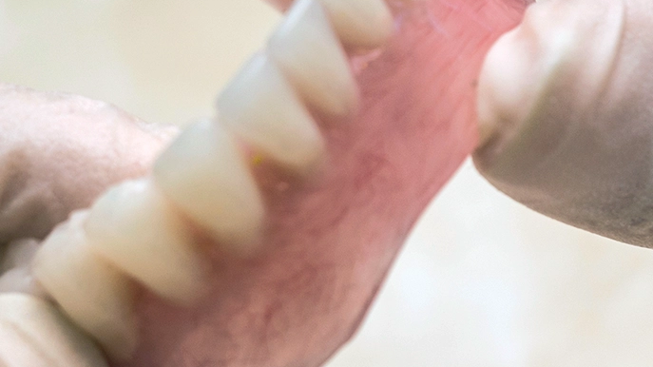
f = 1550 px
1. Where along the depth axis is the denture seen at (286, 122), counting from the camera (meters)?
Looks like 0.111 m.
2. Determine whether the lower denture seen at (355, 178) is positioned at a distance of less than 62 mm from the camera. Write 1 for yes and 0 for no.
0
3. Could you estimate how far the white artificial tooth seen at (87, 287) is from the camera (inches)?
About 4.7 in.
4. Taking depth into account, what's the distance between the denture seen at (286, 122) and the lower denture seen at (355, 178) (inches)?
Best guess: 0.3 in.
